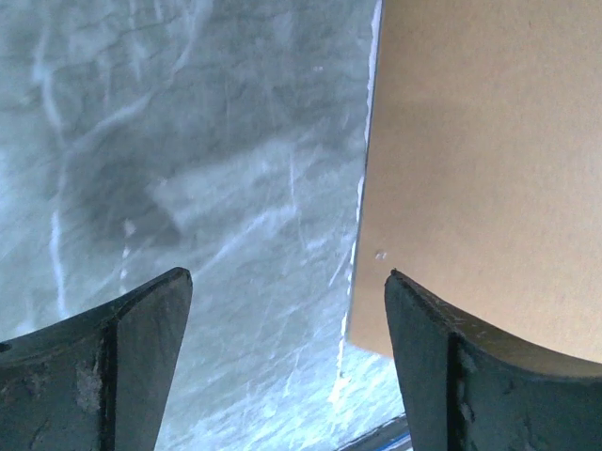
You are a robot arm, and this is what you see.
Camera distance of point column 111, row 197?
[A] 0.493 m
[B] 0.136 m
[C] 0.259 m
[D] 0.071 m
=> B
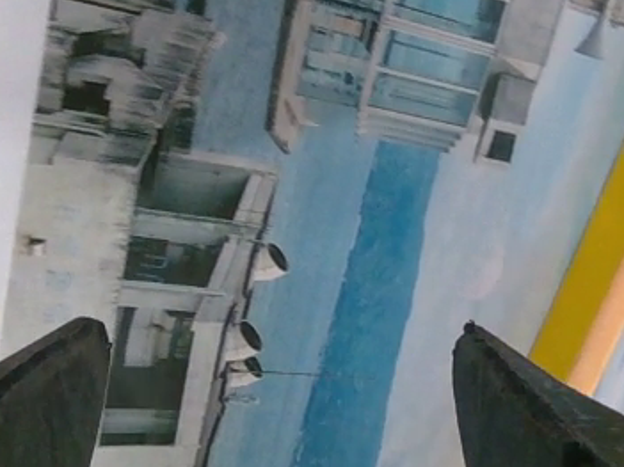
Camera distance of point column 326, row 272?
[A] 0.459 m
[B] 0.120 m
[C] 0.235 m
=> C
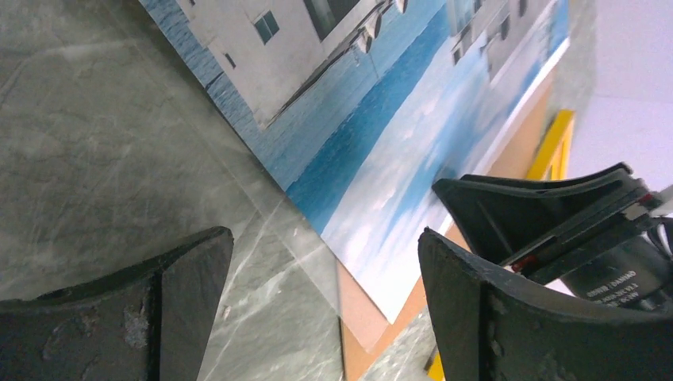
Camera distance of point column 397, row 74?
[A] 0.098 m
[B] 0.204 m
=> B
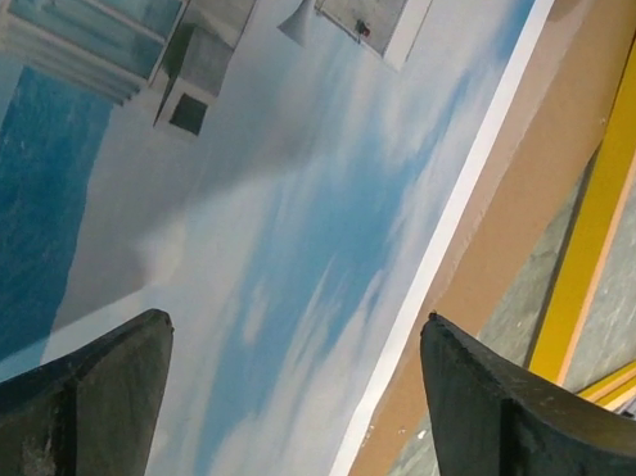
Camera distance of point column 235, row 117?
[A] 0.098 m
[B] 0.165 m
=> B
